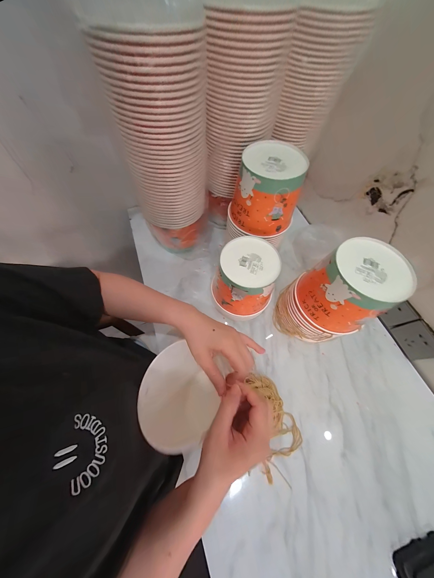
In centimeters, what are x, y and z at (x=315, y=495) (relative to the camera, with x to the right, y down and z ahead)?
(19.4, 40.8, 37.4)

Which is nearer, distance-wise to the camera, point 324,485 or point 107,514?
point 107,514

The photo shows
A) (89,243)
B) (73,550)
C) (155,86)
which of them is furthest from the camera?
(89,243)

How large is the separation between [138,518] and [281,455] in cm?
27.9

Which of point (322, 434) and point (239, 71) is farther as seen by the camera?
point (322, 434)

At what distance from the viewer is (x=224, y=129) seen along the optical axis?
1.353 feet

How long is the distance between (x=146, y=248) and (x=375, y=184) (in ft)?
2.096

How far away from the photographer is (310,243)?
565 mm

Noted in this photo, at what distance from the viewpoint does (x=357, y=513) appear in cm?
36.9

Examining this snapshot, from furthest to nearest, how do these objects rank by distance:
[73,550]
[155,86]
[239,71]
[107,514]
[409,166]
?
[409,166], [239,71], [155,86], [107,514], [73,550]

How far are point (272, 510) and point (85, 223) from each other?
97.8 centimetres

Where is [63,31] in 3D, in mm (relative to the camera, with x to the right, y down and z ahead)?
(-188, -317, 233)

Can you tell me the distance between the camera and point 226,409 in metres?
0.244

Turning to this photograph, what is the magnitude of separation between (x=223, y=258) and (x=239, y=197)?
0.449 ft

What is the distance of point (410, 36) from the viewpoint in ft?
1.177

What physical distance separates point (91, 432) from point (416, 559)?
1.943ft

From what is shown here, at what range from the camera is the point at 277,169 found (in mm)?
367

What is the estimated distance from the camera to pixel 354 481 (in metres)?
0.385

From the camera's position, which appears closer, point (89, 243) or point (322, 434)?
point (322, 434)

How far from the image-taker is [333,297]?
1.108 feet

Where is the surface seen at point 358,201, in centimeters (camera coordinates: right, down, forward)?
(37.1, -23.0, 49.6)

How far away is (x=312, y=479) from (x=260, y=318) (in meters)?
0.344

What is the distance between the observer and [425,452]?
42.7 cm
